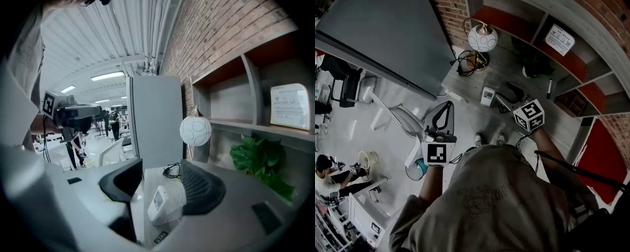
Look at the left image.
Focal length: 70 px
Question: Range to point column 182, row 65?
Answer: 73.3 centimetres

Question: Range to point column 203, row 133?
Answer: 24.2 centimetres

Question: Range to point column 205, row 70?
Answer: 42.1 centimetres

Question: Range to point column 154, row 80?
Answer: 69.1 centimetres

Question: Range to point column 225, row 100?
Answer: 31.0 centimetres

